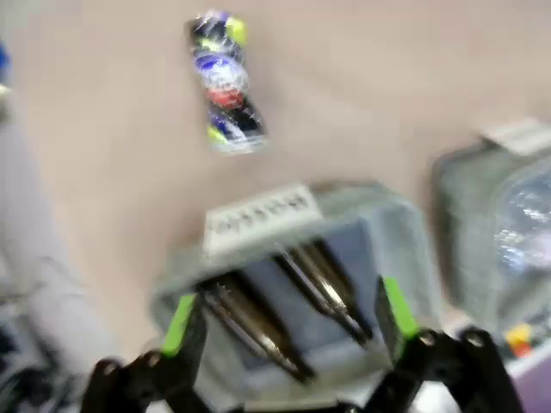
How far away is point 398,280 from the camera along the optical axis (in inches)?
14.09

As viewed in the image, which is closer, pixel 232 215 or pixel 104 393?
pixel 104 393

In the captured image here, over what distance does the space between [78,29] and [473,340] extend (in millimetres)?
443

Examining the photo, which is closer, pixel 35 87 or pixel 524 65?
pixel 35 87

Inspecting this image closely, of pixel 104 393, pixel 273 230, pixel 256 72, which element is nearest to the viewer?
pixel 104 393

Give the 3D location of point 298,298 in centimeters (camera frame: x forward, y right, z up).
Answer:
(36.7, 2.6, -10.7)

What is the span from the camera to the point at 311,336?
0.382 m

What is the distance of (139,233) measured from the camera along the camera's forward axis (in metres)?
0.342

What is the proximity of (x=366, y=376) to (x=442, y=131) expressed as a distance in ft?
1.053

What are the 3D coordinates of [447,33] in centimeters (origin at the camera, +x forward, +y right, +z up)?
(31.3, 22.1, 23.0)

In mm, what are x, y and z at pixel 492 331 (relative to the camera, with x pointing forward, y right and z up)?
(319, 286, -159)

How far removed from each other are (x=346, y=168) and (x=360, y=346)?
0.227 meters

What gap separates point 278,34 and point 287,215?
0.197m

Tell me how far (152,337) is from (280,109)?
33.4cm

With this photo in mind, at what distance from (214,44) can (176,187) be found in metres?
0.159

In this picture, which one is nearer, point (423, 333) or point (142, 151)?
point (423, 333)

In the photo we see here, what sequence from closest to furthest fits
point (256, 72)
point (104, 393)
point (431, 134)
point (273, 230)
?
point (104, 393) < point (273, 230) < point (256, 72) < point (431, 134)

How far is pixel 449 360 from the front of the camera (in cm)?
8.3

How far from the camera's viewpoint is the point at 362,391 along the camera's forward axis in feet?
1.045

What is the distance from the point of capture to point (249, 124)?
0.910 ft

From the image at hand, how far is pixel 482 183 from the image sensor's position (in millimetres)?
272

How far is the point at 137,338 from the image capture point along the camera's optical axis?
1.230 feet

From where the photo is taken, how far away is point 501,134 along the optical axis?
1.076ft
